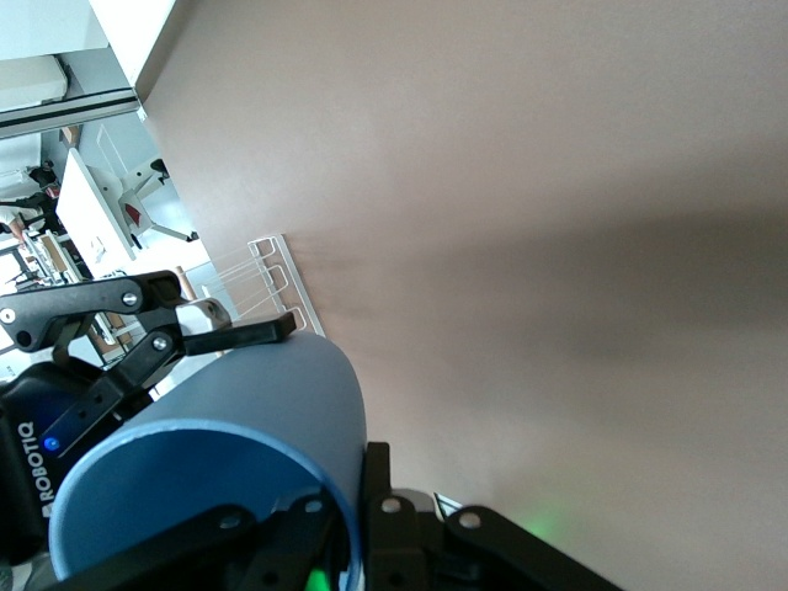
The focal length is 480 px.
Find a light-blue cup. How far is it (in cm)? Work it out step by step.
Location: (264, 427)
Edge pixels: (89, 452), (361, 462)
Size in pixels = sqrt((361 - 89)^2 + (462 - 452)^2) = 272 px
Physical size: about 6.9 cm
Distance from the camera = focal length * physical size / size in pixels = 480 * 6.9 / 272 = 12.2 cm
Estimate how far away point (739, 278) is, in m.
0.347
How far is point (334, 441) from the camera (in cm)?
13.1
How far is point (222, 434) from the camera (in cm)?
19.3
